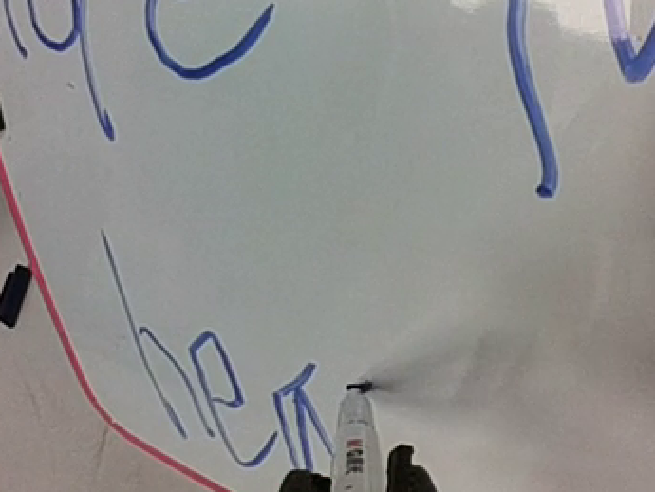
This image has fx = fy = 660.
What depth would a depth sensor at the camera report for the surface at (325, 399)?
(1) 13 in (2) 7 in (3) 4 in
2
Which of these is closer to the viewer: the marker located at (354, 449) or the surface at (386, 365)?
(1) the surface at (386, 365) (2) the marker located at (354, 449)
2
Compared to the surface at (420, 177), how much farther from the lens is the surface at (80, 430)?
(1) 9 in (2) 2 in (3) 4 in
1
